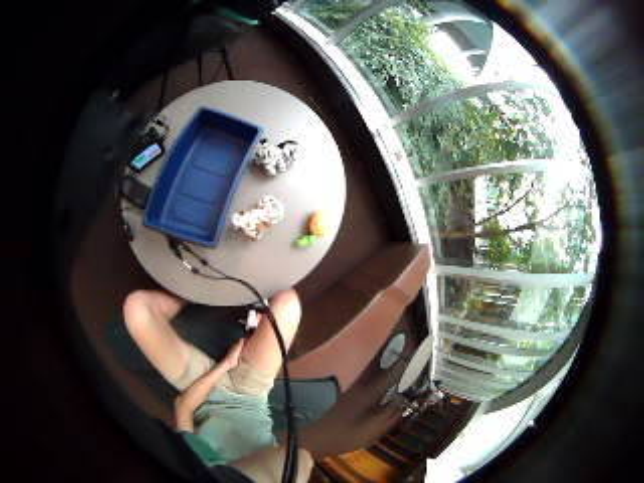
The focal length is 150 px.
- For this image, determine the depth of pixel [405, 234].
- 1.304 m.
- Work out how far pixel [391, 361] is from the camera's viewpoint.
- 1.454 m.
- What is the depth value of pixel [308, 182]?
- 0.582 m.
- Which one's nearer, pixel [381, 117] or pixel [260, 256]?
- Pixel [260, 256].
- how far between pixel [381, 117] and pixel [405, 234]
- 1.084 m.
